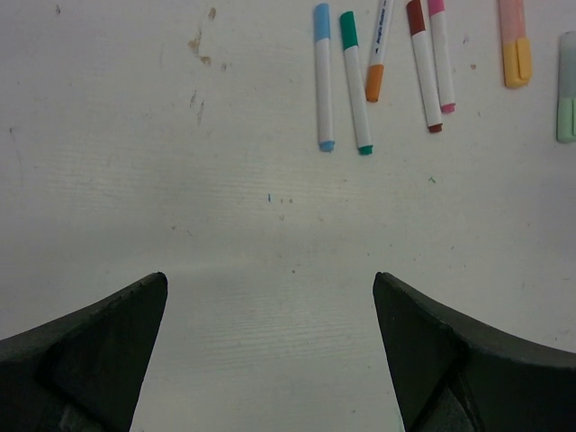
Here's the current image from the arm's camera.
**Question:** Which of the two, pixel [445, 242] or pixel [68, 146], is further from the camera? Reply in plain English.
**Answer:** Pixel [445, 242] lies farther out.

**Question:** distance from camera to pixel [21, 22], in inches? Reply in plain English.
**Answer:** Approximately 9.3 in.

**Question:** Is pixel [157, 124] nearer than 7.1 in to the camera or not?
**Answer:** nope

**Question:** How far from the camera would you say pixel [295, 261] is, in inches? Reply in plain English.
**Answer:** The depth is 11.6 in.

**Question:** the depth at pixel [184, 204], in inches? Reply in plain English.
**Answer:** Estimated at 10.5 in.

**Question:** what is distance between pixel [295, 261] and pixel [211, 205]
Report lengths in inches. Reply in plain English.
**Answer:** The distance is about 3.2 in.

**Question:** If I'm looking through this camera, how far away is pixel [211, 205], in inches? Reply in plain English.
**Answer:** Around 10.8 in.

